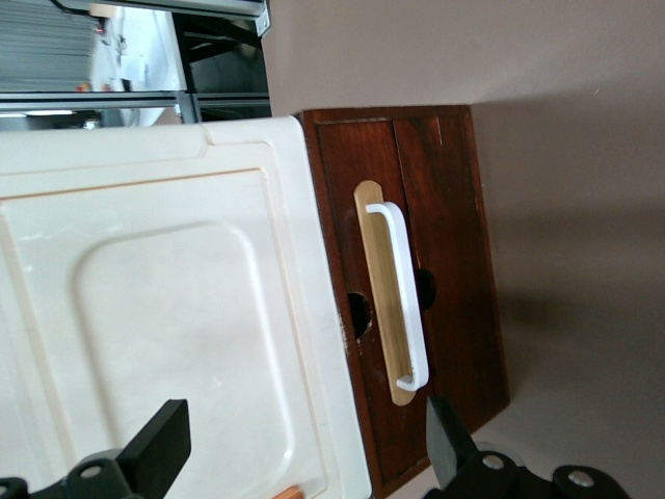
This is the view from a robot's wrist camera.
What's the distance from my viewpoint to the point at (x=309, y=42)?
Approx. 62.6 centimeters.
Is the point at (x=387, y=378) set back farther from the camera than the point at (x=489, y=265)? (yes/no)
No.
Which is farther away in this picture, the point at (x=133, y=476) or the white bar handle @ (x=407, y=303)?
The white bar handle @ (x=407, y=303).
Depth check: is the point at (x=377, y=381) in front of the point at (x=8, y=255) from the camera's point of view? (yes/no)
No.
